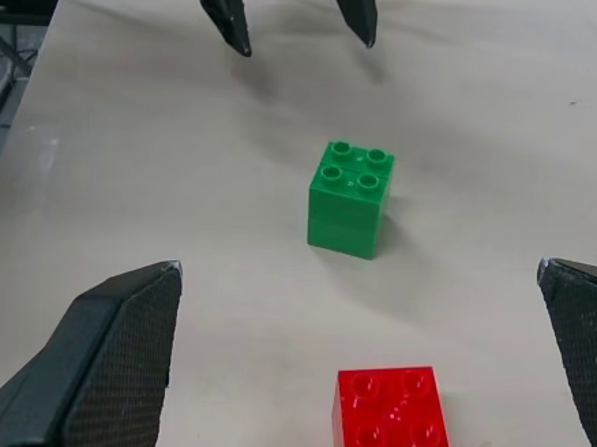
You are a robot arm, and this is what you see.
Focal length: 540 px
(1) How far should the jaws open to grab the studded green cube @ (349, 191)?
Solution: 3.1cm
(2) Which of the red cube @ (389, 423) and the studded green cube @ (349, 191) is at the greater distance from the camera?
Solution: the studded green cube
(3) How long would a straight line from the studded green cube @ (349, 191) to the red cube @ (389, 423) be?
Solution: 9.5cm
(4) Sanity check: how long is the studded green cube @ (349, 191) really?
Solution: 4.6cm
